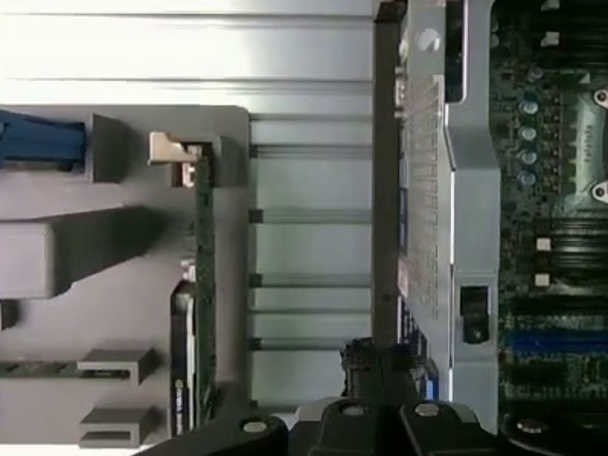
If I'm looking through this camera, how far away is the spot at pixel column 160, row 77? Approximately 36.8 cm.
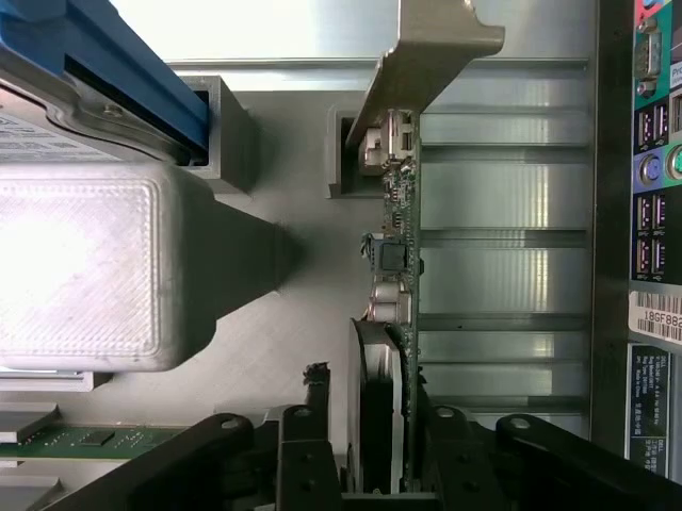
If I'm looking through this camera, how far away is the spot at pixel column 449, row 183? Approximately 19.7 cm.
